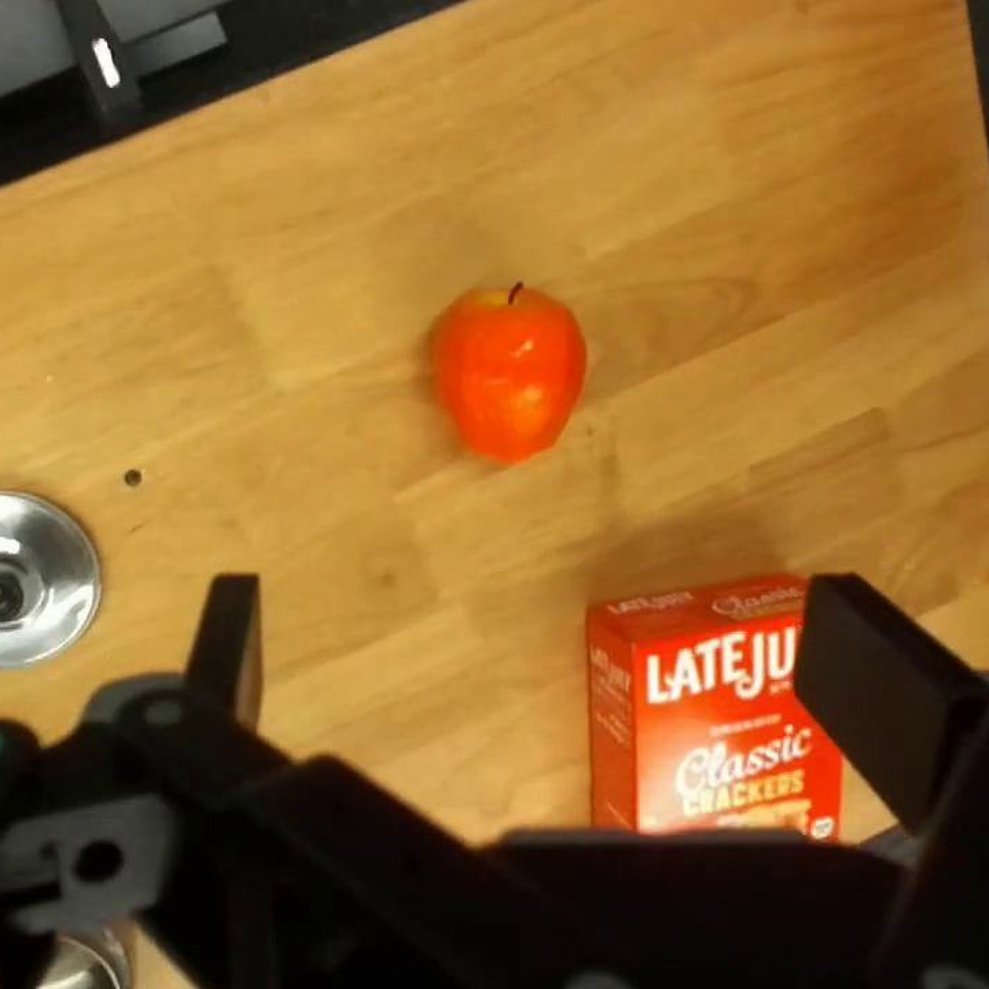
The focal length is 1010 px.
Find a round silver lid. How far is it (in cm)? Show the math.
Pixel: (3, 581)
Edge pixels: (1, 492), (1, 666)
Size in pixels = 666 − 492 = 174 px
True size ≈ 9.2 cm
Depth = focal length × true size ÷ size in pixels = 1010 × 9.2 ÷ 174 = 53.4 cm
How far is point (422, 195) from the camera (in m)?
0.510
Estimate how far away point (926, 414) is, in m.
0.615
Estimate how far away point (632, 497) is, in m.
0.584
